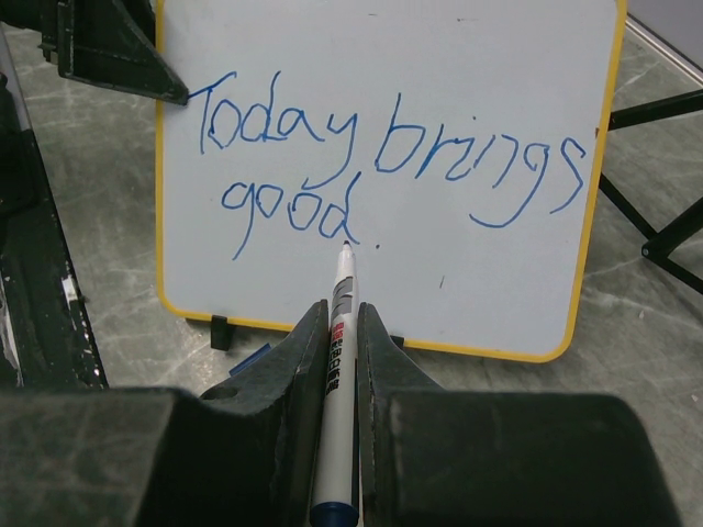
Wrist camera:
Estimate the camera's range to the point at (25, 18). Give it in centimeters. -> 32.1 centimeters
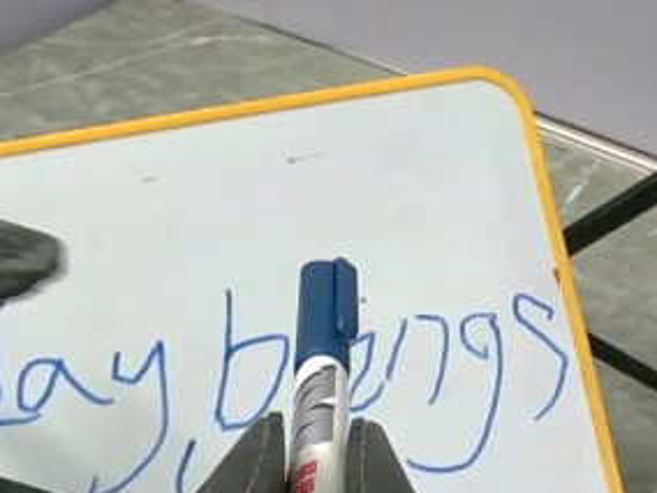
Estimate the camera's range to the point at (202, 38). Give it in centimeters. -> 90.1 centimeters
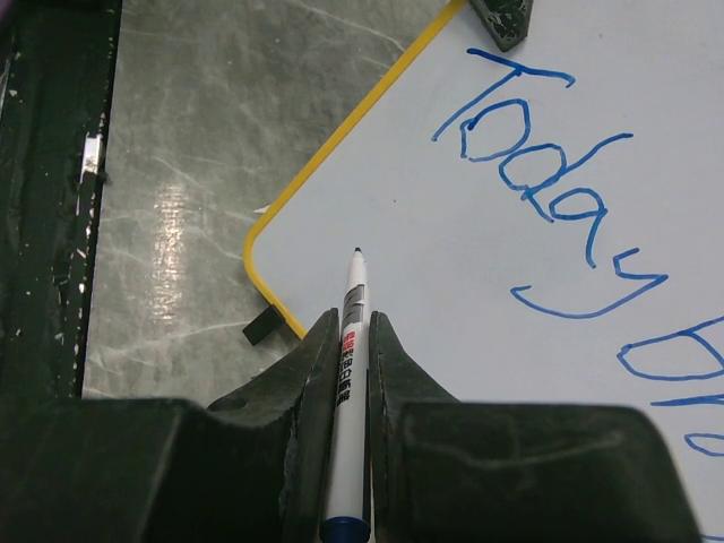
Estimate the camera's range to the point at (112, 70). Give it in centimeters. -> 32.3 centimeters
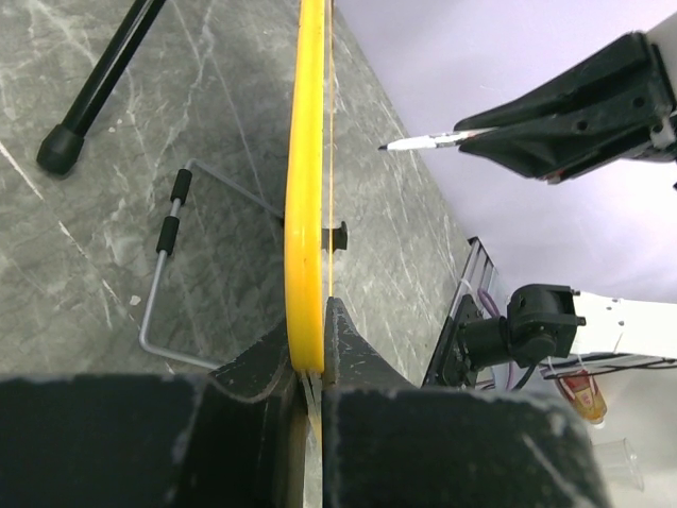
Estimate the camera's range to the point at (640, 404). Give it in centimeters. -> 86.3 centimeters
